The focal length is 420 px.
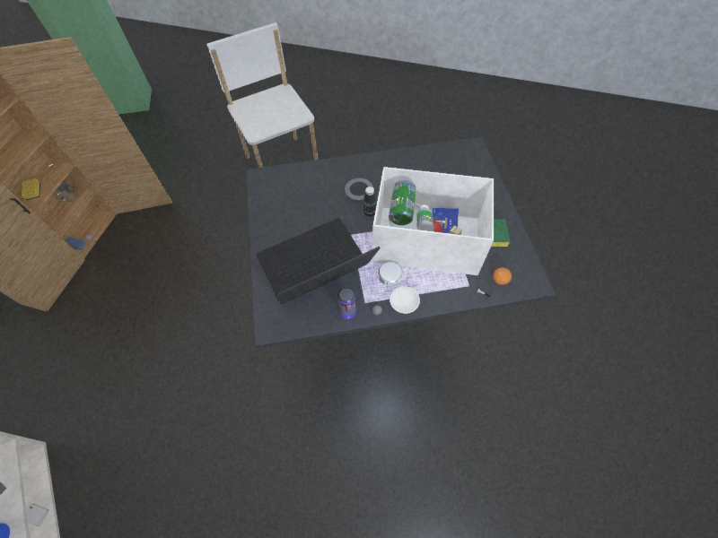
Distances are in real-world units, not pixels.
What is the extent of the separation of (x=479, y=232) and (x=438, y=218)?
16.0 cm

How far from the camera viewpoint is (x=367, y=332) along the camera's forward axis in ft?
7.723

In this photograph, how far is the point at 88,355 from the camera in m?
2.314

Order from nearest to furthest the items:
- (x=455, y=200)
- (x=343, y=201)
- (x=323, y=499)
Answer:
1. (x=455, y=200)
2. (x=343, y=201)
3. (x=323, y=499)

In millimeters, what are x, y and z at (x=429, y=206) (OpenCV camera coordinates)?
(270, -239, 1614)

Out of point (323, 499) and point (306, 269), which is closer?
point (306, 269)

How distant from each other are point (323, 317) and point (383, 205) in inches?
20.47

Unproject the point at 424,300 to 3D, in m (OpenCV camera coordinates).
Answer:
(0.225, 0.110, 1.454)

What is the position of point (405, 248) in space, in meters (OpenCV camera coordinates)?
(0.157, -0.069, 1.432)

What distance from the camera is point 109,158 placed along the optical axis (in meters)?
2.442

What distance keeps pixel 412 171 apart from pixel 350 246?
0.348m

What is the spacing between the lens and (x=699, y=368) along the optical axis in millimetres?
2216

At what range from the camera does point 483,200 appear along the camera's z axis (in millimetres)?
1536

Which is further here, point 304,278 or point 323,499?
point 323,499

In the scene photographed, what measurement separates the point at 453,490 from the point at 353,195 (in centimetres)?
142.4

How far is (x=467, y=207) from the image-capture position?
1584mm

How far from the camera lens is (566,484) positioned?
1.949 m

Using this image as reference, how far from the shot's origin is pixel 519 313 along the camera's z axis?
2396 millimetres

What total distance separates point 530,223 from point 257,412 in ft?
6.592

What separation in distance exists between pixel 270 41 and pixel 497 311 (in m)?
2.069

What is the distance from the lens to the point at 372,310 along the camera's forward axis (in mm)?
1412

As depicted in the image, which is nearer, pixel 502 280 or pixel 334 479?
pixel 502 280

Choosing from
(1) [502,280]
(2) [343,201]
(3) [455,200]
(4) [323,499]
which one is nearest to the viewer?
(1) [502,280]
